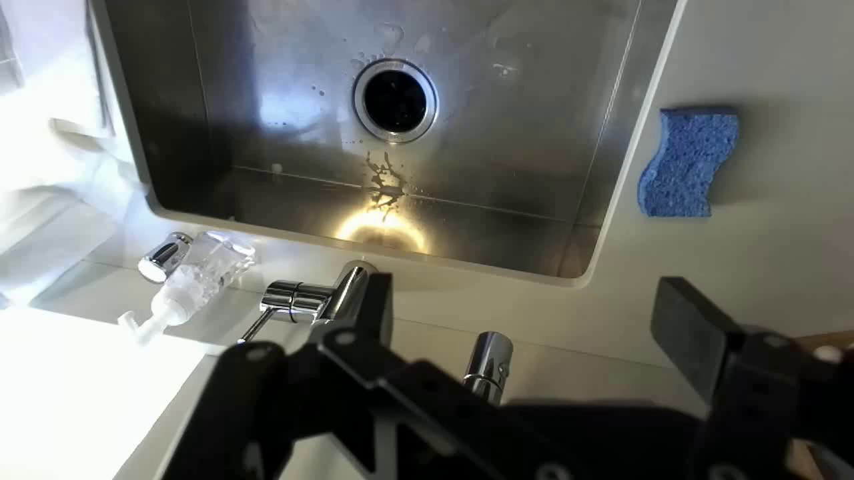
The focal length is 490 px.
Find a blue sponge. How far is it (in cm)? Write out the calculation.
Pixel: (698, 129)
Edge pixels: (670, 216), (704, 108)
Apparent size = sqrt((704 - 670)^2 + (216 - 108)^2) = 113 px
Actual size ≈ 10.6 cm
Depth = focal length * actual size / apparent size = 490 * 10.6 / 113 = 46.0 cm
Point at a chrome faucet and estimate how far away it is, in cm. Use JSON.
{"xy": [297, 302], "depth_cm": 56.5}
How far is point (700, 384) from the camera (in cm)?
13.3
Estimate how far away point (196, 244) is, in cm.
62.1
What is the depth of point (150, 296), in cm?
65.3
